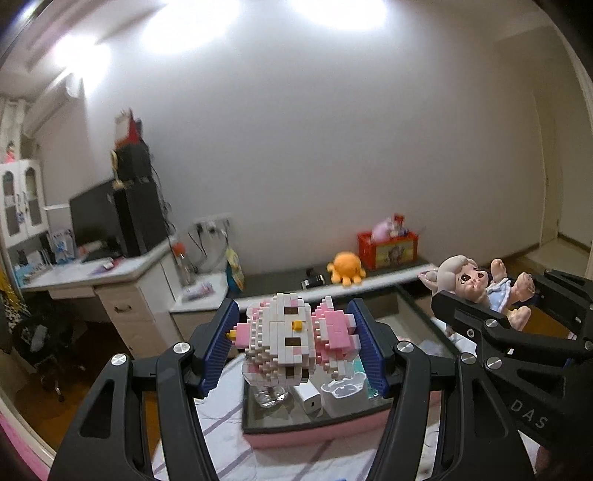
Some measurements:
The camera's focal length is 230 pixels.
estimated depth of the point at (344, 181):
1.26 m
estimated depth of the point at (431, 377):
0.06 m
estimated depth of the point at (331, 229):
1.34 m
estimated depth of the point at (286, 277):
1.27 m
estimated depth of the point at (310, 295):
1.04 m
